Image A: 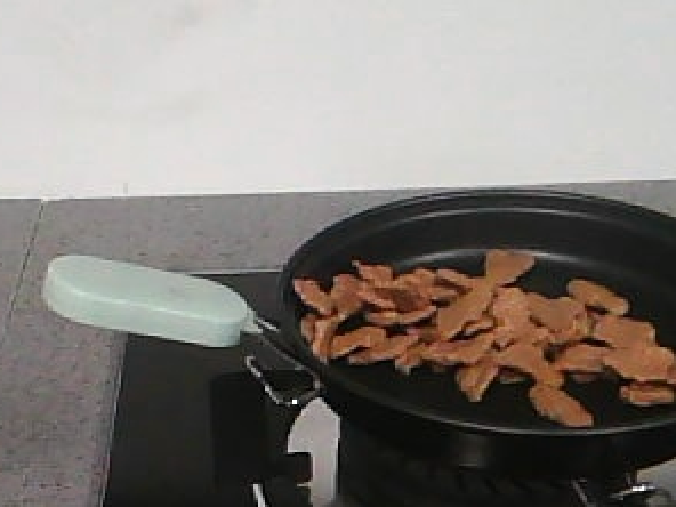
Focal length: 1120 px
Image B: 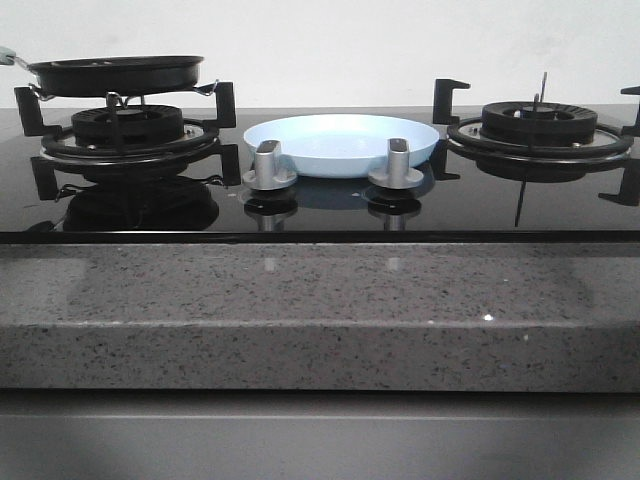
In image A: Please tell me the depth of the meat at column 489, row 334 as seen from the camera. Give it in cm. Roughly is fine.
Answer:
38
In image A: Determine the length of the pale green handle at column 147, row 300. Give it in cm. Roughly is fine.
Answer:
7
